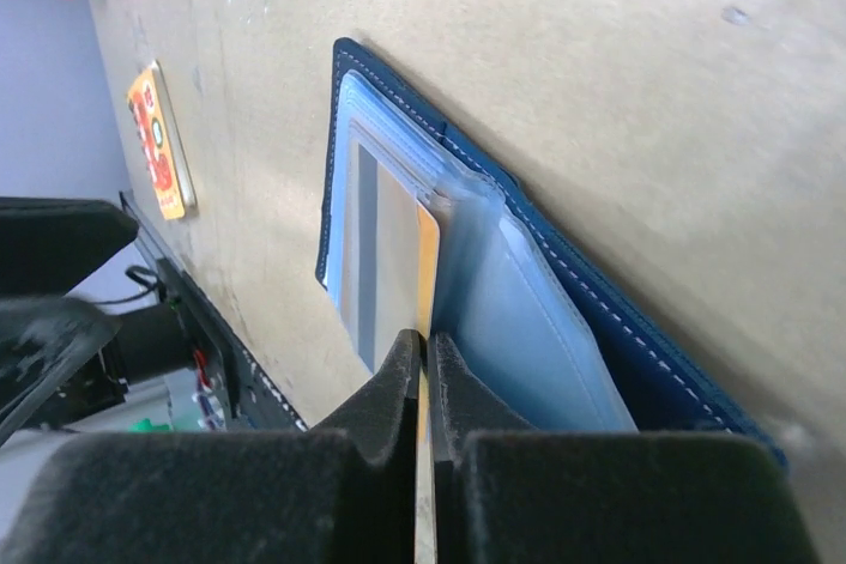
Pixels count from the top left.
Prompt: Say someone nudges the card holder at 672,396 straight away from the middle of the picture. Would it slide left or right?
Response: right

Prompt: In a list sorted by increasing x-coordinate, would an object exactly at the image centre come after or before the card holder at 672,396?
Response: before

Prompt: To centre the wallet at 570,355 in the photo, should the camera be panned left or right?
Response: right

